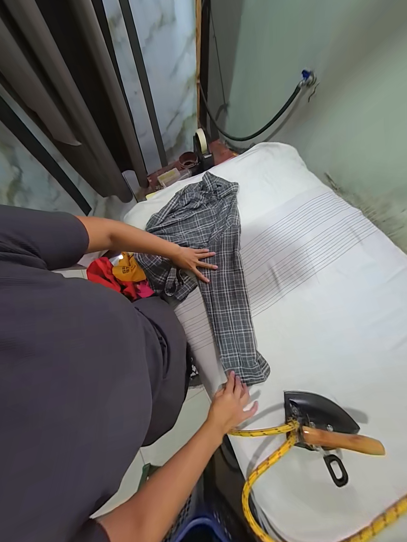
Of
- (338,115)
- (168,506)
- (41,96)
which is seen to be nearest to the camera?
(168,506)

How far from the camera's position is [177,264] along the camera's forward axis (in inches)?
23.19

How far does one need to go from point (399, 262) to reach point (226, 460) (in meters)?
1.050

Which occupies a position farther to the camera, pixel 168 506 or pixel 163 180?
pixel 163 180

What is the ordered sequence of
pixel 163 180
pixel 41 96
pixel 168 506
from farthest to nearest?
pixel 163 180
pixel 41 96
pixel 168 506

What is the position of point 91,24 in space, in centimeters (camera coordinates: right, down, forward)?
(-24.6, -54.4, 37.7)

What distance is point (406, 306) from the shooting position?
0.532m

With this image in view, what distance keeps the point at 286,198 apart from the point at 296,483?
0.893 meters

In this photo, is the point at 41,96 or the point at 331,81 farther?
the point at 331,81

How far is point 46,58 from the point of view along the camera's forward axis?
1.334 ft

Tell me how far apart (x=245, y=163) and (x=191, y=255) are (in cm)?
50.3

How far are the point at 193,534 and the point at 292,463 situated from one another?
1.108 feet

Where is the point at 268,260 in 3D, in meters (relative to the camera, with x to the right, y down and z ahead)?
(0.240, -0.038, 0.630)

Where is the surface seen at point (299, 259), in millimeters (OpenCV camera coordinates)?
(344, -42, 615)

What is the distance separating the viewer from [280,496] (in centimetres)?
45.0

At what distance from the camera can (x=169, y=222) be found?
2.123 feet

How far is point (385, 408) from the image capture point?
1.622ft

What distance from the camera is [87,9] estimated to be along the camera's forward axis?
34.8 cm

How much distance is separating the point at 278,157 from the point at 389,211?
479mm

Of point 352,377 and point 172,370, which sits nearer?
point 172,370

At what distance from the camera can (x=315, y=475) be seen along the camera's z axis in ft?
1.461

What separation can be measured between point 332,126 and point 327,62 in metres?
0.353

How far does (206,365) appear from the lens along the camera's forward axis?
0.556 meters
